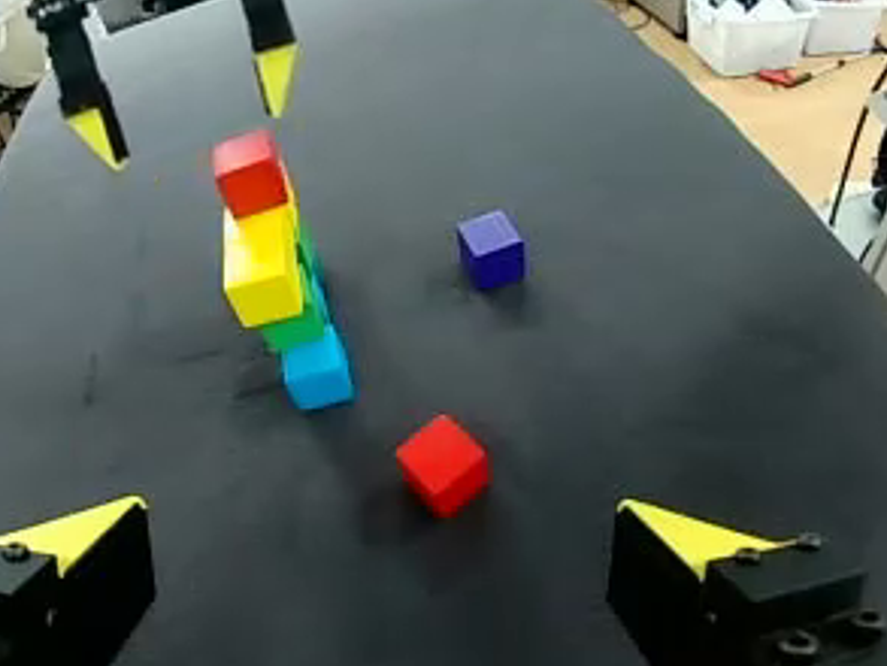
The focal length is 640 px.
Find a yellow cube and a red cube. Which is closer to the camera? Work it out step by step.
Yellow cube: pixel (258, 246), depth ≈ 30.3 cm
Red cube: pixel (446, 467), depth ≈ 27.2 cm
Comparison: 27.2 < 30.3
Answer: red cube
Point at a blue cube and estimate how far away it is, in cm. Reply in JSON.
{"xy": [319, 376], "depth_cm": 32.2}
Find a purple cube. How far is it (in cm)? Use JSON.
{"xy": [491, 246], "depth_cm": 35.6}
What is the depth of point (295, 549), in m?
0.287
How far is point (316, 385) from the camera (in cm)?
32.7
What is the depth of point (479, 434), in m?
0.312
